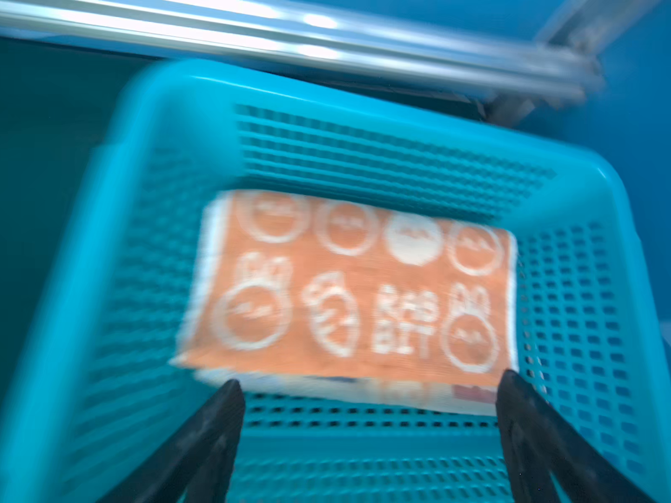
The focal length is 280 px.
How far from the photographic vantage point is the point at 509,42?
0.24m

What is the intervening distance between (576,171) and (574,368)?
0.15 m

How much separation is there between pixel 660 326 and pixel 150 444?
35.5 cm

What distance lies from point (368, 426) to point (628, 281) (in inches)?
8.59

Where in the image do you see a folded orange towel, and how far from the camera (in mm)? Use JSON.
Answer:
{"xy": [355, 296], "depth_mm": 229}

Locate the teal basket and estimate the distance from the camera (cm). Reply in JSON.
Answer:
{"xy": [163, 109], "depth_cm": 16.8}

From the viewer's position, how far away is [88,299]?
0.463ft

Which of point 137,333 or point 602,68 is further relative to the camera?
point 602,68

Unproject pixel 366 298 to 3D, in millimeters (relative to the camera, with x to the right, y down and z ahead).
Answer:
(26, 35, 230)

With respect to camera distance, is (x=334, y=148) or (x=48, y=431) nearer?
(x=48, y=431)

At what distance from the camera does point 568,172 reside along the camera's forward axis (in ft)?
0.68

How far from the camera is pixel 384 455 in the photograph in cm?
22.5

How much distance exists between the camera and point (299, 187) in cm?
25.2

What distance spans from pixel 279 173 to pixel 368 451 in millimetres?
219

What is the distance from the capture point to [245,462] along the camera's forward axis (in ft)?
0.69

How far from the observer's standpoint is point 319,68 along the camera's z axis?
22.9 centimetres

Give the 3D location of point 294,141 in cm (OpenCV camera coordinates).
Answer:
(-2.9, -7.6, 20.5)

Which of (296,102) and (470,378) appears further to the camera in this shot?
(470,378)

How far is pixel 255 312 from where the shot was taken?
21.6 centimetres
